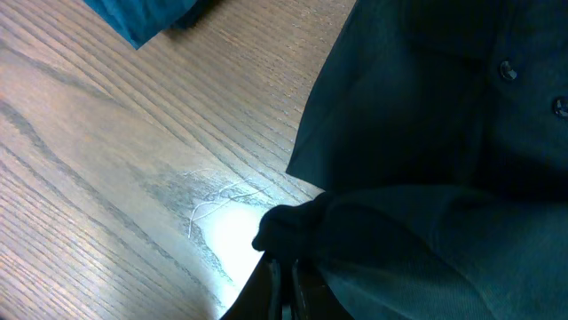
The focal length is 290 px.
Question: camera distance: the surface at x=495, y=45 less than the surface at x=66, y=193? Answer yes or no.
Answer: Yes

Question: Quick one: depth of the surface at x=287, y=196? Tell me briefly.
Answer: Looks like 19.5 cm.

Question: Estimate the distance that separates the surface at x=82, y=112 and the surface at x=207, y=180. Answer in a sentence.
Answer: My estimate is 11.1 cm.

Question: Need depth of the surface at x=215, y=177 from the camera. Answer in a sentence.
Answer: It's 20.2 cm away.

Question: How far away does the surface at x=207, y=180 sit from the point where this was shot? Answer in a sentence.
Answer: The surface at x=207, y=180 sits about 20.3 cm away.

